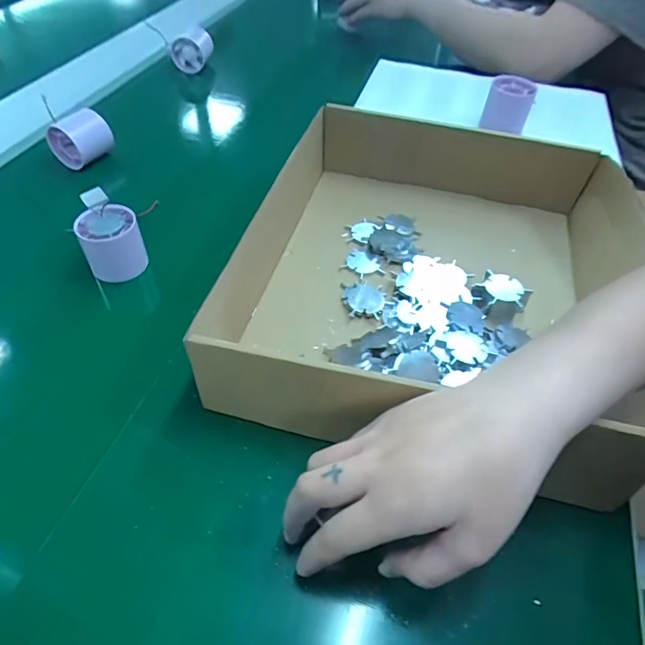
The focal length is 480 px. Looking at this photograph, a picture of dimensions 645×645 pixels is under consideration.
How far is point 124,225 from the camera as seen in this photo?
44.9 cm

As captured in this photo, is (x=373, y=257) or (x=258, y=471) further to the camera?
(x=373, y=257)

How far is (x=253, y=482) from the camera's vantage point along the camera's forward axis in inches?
12.79

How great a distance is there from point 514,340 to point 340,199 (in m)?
0.246

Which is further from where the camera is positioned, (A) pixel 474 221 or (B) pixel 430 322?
(A) pixel 474 221

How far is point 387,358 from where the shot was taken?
1.237 ft

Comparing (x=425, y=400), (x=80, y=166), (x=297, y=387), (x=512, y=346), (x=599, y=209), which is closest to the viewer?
(x=425, y=400)

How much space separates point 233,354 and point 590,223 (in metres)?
0.449

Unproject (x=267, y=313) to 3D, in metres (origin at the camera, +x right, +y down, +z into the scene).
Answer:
(-0.057, -0.009, 0.497)

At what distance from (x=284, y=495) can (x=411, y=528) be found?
0.384ft

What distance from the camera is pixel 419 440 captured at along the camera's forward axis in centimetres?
24.6

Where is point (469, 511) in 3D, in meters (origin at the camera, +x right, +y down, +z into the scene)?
(0.069, 0.088, 0.225)

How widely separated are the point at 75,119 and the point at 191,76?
0.318 meters

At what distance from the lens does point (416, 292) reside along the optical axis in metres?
0.432

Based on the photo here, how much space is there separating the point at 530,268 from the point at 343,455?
437 millimetres

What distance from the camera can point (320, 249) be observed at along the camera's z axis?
0.482 m

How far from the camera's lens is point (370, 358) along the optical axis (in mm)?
381

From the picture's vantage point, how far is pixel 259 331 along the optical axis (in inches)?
19.60

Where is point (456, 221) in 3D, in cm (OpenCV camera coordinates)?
(16.1, -12.2, 57.8)

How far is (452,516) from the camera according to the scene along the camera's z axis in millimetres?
227

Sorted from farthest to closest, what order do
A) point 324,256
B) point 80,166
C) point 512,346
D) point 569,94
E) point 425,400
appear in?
point 569,94, point 80,166, point 324,256, point 512,346, point 425,400

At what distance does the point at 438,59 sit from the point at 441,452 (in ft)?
3.168

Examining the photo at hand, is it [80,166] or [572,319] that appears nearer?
[572,319]
